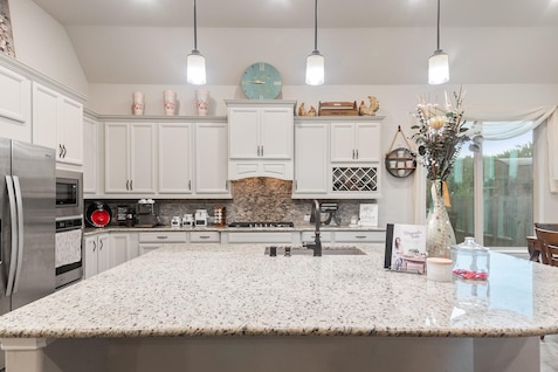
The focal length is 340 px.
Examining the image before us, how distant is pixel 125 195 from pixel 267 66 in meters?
2.54

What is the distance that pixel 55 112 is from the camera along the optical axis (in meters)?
3.19

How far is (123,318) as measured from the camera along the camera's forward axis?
3.38 ft

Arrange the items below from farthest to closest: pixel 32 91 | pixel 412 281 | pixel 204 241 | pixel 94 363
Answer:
pixel 204 241
pixel 32 91
pixel 412 281
pixel 94 363

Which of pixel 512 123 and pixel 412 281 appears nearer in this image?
pixel 412 281

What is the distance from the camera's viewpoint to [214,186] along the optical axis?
4427 millimetres

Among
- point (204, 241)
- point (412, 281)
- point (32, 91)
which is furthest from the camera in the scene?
point (204, 241)

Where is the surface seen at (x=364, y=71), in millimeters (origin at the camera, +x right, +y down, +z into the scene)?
(1149, -1542, 4526)

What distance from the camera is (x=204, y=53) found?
4309 mm

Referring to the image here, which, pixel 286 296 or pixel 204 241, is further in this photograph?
pixel 204 241

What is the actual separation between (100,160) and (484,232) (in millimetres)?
5392

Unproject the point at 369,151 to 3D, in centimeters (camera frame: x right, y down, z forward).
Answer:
(117, -45, 438)

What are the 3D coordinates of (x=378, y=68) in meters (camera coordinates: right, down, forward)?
(1.32, -1.57, 4.48)

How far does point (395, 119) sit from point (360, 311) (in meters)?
4.02

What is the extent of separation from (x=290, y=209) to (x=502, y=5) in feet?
11.3

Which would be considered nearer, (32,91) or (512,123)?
(32,91)

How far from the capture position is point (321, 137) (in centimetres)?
439

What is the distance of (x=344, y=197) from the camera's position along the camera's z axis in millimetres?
4384

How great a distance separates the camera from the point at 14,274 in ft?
7.62

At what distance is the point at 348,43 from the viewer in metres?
4.26

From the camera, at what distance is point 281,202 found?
4707mm

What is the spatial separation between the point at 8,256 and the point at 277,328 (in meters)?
2.29

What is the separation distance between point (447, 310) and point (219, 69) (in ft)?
13.5
